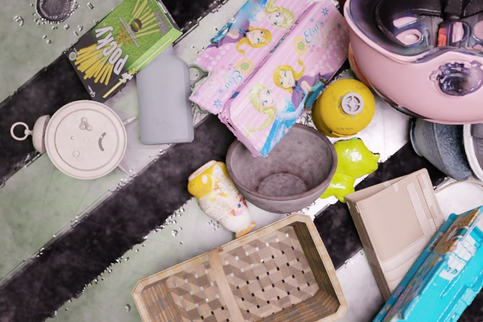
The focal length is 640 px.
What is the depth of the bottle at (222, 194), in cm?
86.6
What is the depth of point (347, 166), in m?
0.869
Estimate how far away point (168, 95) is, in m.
0.843
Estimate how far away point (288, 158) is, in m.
0.816
